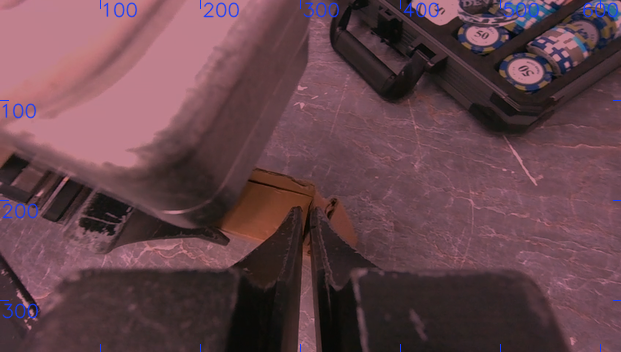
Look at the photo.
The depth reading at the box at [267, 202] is 16.5 centimeters.
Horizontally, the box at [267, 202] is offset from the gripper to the left.
